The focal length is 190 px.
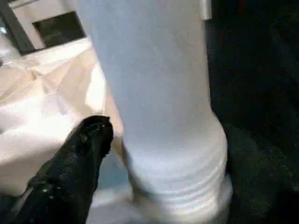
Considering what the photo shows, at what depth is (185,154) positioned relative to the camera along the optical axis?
0.073 metres
